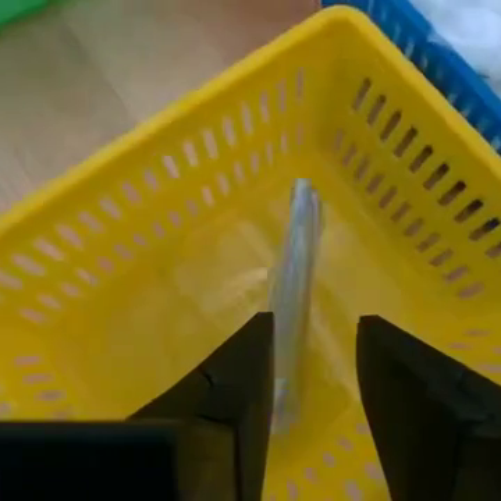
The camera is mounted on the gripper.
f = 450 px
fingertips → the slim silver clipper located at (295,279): 4.7 cm
